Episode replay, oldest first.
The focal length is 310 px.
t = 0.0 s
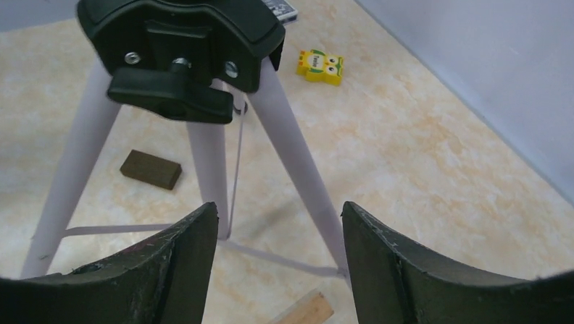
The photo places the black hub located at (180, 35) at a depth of 9.0 centimeters.
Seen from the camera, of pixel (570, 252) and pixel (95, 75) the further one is pixel (570, 252).
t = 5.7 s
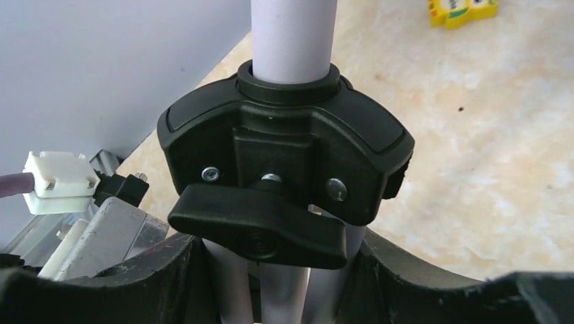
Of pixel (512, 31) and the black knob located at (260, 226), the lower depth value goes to the black knob located at (260, 226).
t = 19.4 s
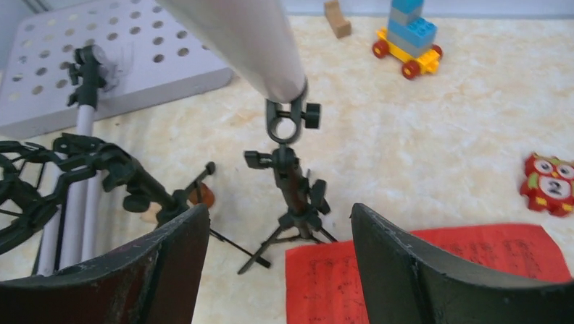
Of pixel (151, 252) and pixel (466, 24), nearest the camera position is pixel (151, 252).
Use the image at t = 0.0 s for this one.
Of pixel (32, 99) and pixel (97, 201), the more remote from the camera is pixel (32, 99).
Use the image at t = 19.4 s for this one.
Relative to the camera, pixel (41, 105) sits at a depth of 51.2 centimeters.
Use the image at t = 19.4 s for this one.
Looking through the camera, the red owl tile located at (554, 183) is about 35.3 centimeters away.
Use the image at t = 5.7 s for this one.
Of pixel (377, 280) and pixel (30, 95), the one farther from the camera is pixel (30, 95).
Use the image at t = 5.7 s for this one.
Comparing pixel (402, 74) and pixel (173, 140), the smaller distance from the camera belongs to pixel (173, 140).
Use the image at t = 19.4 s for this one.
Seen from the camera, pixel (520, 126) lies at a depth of 41.7 centimeters.
